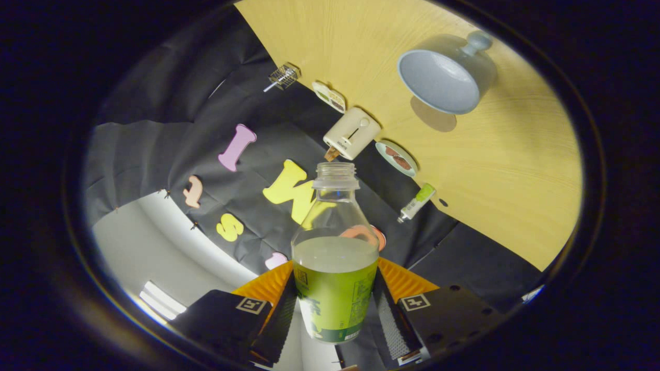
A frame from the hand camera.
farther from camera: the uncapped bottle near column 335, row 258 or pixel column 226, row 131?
Pixel column 226, row 131, I'd say.
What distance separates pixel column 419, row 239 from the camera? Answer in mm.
Its depth is about 928 mm.
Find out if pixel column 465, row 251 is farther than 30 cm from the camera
Yep.
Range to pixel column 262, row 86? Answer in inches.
I'd say 28.8 in.
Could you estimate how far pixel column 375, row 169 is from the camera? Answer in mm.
855 mm or so.
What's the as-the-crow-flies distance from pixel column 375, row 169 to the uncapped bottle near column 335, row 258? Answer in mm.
Best guess: 813 mm.
